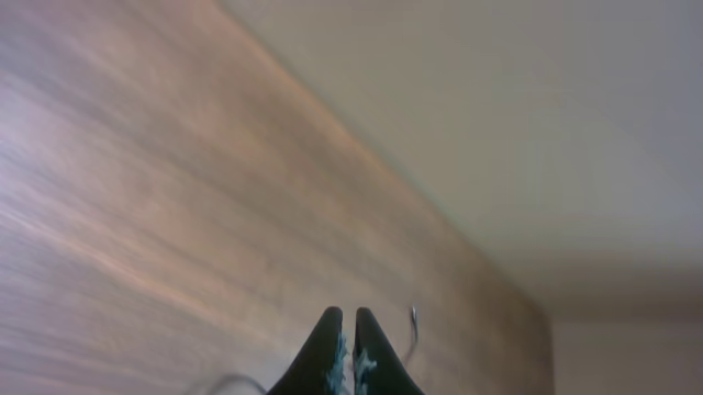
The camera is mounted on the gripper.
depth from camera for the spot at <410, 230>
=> About 28 inches.
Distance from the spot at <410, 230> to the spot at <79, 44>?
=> About 22 inches.
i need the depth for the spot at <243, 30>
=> About 21 inches.
